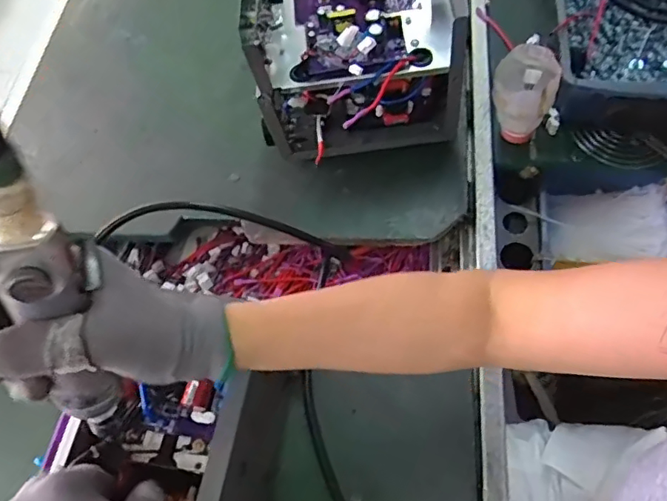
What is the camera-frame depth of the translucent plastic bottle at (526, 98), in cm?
62.2
